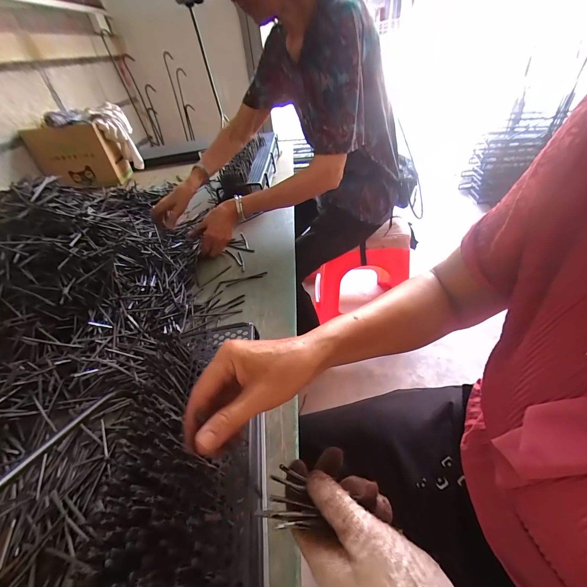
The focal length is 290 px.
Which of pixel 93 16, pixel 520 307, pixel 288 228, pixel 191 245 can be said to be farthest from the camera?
pixel 93 16

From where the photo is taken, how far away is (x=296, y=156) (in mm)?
2423

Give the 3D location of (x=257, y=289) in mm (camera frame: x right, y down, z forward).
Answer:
(-78, -9, 625)

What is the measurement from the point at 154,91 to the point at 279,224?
167.2cm

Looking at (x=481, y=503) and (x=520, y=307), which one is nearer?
(x=520, y=307)

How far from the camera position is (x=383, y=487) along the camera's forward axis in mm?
378

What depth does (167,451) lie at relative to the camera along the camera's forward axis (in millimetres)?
266

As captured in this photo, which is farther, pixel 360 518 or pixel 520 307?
pixel 520 307

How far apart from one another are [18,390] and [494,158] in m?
2.76

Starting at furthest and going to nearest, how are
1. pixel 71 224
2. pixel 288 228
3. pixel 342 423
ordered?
1. pixel 288 228
2. pixel 71 224
3. pixel 342 423

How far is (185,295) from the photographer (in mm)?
616

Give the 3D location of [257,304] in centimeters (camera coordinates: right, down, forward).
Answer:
(-7.5, 2.3, 59.0)

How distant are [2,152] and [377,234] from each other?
4.760 ft

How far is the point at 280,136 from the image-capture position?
2.15m

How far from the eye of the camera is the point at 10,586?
0.950ft

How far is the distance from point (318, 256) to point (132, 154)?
1050mm

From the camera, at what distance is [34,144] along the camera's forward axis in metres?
1.16

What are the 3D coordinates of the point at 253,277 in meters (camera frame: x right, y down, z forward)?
(-0.091, -0.036, 0.655)

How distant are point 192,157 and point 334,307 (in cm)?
102.9

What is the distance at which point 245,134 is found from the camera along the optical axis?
97.6 centimetres

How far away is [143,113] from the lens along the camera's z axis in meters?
1.95

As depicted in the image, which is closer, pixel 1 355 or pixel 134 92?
pixel 1 355

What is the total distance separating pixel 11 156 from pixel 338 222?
1.32m
